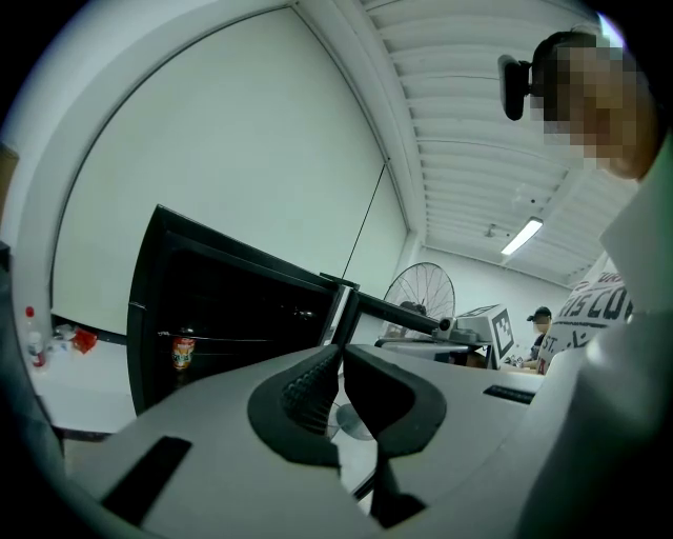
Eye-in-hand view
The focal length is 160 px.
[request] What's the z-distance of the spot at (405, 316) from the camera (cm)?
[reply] Its depth is about 34.6 cm.
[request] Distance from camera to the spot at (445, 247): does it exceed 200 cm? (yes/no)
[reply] Yes
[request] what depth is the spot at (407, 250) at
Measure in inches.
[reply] About 107.8 in.
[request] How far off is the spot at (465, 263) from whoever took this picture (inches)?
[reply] Approximately 110.0 in.
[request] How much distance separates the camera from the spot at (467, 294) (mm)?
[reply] Around 2618 mm.
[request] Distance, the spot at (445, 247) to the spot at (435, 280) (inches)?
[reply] My estimate is 101.8 in.
